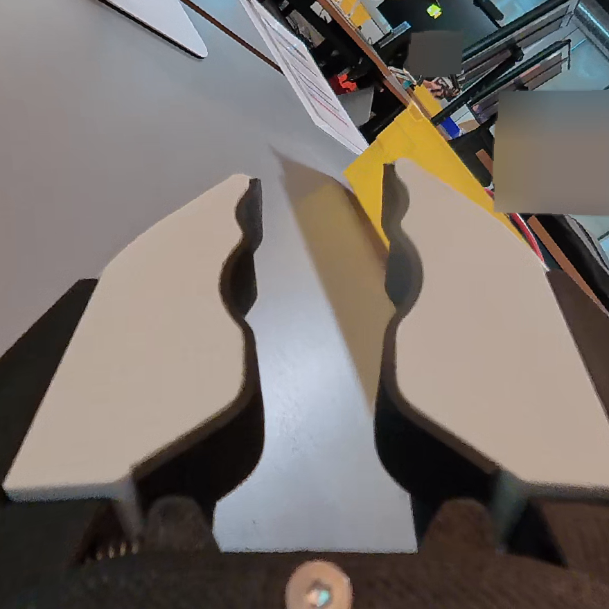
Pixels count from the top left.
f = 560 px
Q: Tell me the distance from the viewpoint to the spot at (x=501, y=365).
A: 7.8 centimeters
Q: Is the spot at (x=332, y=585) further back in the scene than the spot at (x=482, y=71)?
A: Nope
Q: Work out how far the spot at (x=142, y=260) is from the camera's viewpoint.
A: 9.8 centimeters
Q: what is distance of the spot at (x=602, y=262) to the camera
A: 171.3 centimeters
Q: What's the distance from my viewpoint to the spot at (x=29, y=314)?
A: 17.6 centimeters
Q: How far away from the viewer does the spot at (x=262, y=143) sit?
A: 44.9 centimeters
